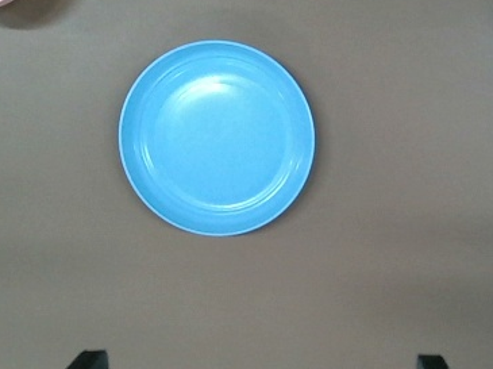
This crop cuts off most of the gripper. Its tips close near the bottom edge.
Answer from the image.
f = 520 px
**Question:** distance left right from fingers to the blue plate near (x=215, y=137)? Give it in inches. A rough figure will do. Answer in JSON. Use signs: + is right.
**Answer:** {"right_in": -3}

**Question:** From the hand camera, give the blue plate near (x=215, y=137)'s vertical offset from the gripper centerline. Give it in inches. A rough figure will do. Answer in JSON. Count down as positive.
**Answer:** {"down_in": -2}

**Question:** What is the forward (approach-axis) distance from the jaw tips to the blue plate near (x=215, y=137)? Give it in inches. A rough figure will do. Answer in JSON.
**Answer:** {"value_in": 15}

